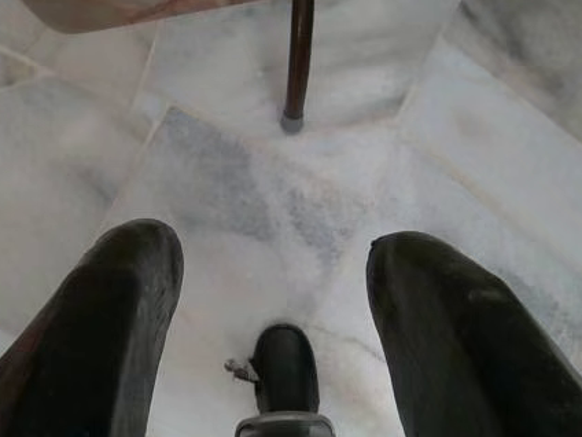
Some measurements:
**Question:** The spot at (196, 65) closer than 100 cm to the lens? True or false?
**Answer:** true

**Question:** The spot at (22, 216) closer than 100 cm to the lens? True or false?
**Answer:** true

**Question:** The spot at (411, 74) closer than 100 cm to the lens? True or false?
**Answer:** true

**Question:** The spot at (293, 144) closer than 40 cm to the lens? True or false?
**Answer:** false

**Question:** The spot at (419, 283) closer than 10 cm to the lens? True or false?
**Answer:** true

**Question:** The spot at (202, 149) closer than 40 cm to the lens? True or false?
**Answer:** false

